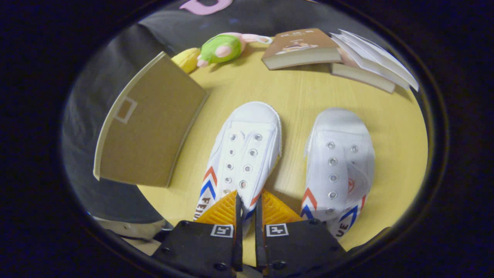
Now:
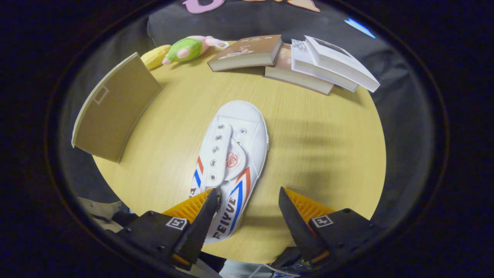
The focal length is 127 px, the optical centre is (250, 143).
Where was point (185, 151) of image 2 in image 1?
hidden
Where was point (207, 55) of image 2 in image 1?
[248, 54]
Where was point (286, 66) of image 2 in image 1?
[353, 64]
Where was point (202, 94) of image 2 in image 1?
[269, 98]
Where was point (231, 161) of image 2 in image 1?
moved
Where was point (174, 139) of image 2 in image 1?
hidden
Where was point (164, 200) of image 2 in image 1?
hidden
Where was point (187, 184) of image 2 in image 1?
hidden
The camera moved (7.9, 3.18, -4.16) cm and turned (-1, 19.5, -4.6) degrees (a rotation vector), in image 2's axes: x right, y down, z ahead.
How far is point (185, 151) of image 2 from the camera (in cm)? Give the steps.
Same point in image 1: hidden, so can't triangulate
Depth ~ 21.3 cm
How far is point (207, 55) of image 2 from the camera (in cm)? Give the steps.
Same point in image 1: (248, 54)
Lens distortion: too large to triangulate
Depth ~ 32.7 cm
